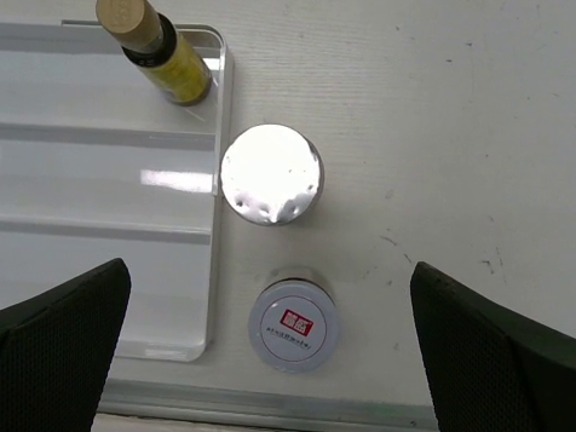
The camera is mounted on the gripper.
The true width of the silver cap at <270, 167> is 6 centimetres.
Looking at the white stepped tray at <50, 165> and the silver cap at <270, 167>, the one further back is the white stepped tray.
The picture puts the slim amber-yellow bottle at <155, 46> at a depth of 29 centimetres.
